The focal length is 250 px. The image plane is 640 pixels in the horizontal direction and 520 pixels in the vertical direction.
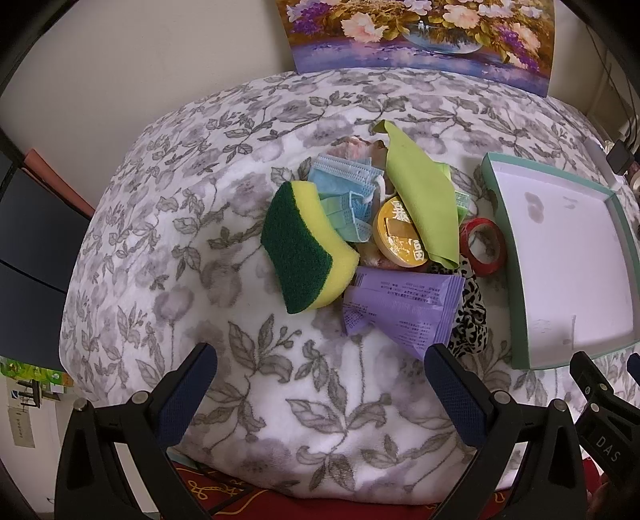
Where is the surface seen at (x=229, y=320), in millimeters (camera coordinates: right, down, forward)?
(-90, 45, 231)

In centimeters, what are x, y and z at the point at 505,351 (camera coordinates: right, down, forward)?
(16.7, 6.9, 16.6)

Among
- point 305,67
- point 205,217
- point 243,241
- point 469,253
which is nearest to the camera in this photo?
point 469,253

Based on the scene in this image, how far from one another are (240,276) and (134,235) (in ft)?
0.79

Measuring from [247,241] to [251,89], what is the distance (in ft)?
1.32

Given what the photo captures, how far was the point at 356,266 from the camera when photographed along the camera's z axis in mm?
174

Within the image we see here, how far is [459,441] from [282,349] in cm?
18.2

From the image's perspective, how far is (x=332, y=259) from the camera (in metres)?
0.16

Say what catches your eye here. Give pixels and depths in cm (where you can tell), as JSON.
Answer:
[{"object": "purple packet", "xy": [404, 312], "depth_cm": 15.6}, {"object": "leopard scrunchie", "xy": [470, 320], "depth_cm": 15.3}, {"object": "red tape roll", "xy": [482, 248], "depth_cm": 20.3}, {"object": "lime cloth", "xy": [423, 196], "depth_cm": 15.5}, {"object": "gold tin", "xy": [397, 236], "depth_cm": 15.2}, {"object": "flower painting", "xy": [420, 36]}]

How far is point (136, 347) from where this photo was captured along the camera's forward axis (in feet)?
0.81

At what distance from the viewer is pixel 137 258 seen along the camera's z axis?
0.972 feet

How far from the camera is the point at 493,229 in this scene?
193 mm

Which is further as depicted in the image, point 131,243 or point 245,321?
point 131,243

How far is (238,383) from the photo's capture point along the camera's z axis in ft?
0.68

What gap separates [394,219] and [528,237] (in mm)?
179

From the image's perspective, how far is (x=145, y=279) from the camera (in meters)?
0.28

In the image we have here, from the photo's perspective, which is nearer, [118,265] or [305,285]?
[305,285]

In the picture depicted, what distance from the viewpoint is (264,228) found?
216 millimetres
